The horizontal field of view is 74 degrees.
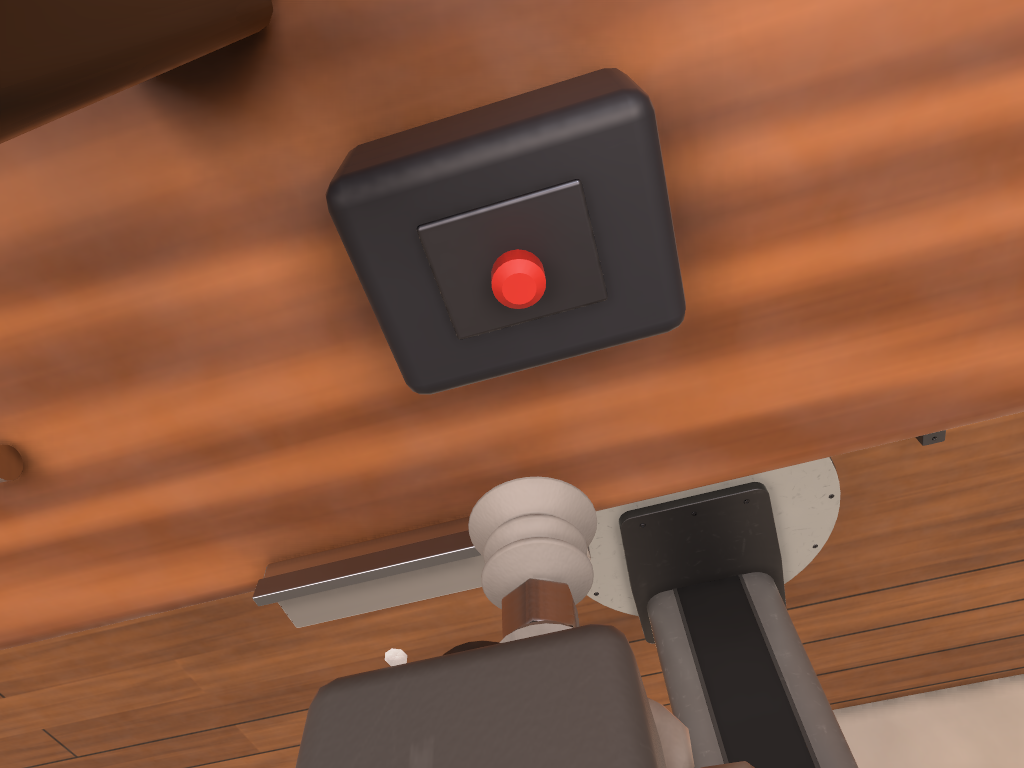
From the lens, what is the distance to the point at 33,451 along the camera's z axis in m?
0.304

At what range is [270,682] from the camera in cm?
161.8

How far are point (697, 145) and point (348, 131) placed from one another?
122 mm

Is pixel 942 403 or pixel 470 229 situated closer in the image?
pixel 470 229

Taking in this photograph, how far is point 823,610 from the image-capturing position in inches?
60.98

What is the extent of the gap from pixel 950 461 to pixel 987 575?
38.8 cm

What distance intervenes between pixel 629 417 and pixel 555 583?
0.650 feet

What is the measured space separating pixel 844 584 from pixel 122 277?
1.596 metres

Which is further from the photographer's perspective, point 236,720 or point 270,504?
point 236,720

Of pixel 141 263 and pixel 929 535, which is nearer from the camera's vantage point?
pixel 141 263

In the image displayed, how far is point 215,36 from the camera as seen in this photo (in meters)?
0.163

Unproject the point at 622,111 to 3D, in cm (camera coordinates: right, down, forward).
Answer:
(3.0, -7.5, 18.7)

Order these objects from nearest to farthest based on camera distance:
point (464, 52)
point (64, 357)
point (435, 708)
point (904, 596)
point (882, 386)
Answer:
point (435, 708) → point (464, 52) → point (64, 357) → point (882, 386) → point (904, 596)

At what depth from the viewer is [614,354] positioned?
288mm

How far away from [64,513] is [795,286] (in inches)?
13.58

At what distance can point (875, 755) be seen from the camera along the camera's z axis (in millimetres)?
1661

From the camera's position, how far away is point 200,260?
0.846ft

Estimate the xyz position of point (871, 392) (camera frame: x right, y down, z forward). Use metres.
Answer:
(0.160, 0.004, 0.304)

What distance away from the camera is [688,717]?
0.922m

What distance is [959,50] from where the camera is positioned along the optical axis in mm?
228

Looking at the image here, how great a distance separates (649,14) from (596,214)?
0.072 meters

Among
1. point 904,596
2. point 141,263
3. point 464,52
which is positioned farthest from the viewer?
point 904,596

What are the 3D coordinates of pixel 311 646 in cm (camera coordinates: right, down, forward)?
(-45.5, 59.6, 155.0)
